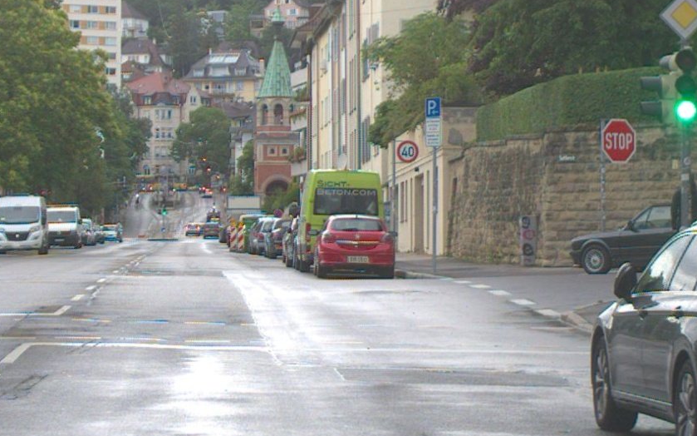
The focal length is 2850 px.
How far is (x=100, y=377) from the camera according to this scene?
922 inches

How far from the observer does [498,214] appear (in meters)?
77.1

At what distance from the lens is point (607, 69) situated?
2894 inches

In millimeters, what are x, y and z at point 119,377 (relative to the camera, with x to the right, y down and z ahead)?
(-1895, 1306, 23460)

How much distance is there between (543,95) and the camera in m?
70.7

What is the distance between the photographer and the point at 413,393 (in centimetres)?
2252

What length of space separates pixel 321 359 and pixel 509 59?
52.0 m

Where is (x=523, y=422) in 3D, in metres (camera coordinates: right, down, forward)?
(1.23, 1.42, 20.05)

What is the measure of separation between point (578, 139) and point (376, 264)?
16.8ft

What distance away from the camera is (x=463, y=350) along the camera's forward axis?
28798mm

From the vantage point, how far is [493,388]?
922 inches

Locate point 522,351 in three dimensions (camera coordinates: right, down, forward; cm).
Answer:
(175, 133, 2866)

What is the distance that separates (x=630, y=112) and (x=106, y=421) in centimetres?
4339

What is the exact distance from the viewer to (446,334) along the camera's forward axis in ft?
104

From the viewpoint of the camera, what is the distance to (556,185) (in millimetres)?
65374
